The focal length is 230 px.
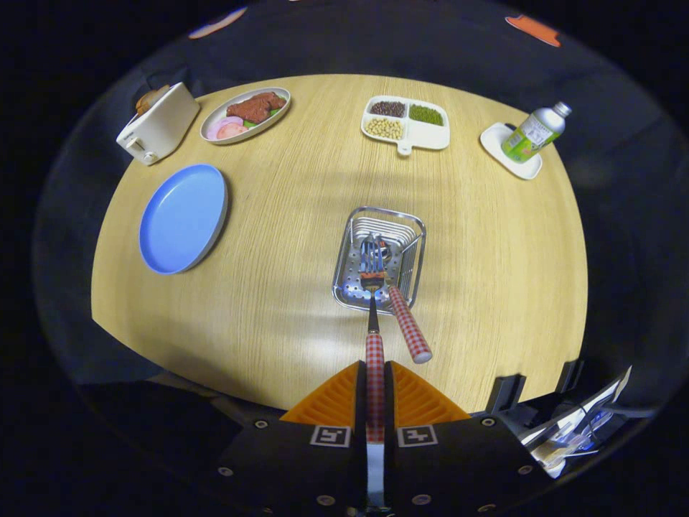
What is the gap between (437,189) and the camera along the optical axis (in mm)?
319

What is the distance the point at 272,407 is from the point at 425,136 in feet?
1.806

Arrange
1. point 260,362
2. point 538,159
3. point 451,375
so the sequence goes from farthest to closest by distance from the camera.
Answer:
point 538,159
point 260,362
point 451,375

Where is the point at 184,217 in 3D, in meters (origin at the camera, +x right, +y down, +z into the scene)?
(-0.280, -0.083, 0.331)

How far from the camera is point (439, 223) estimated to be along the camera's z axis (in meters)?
0.306

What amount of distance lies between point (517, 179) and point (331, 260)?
363 millimetres

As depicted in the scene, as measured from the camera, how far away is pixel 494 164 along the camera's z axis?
0.325 m

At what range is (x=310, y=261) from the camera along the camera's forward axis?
0.307 m

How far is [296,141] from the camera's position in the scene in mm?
357

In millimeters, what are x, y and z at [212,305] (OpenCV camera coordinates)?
(-200, 76, 305)

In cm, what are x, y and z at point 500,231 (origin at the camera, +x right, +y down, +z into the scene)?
(23.3, -5.0, 29.7)

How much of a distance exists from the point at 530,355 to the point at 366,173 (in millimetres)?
416

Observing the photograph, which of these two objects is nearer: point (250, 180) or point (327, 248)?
point (327, 248)

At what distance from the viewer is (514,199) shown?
1.009ft

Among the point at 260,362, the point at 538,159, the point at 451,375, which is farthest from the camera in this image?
the point at 538,159

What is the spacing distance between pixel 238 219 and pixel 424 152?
31.8 cm

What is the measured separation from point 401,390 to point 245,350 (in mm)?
268

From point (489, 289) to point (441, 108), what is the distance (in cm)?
39.9

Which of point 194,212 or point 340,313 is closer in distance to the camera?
point 340,313

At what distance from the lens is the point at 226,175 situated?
352 mm

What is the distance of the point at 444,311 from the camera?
10.94 inches

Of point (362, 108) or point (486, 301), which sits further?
point (362, 108)

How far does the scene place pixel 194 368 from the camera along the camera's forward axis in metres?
0.288
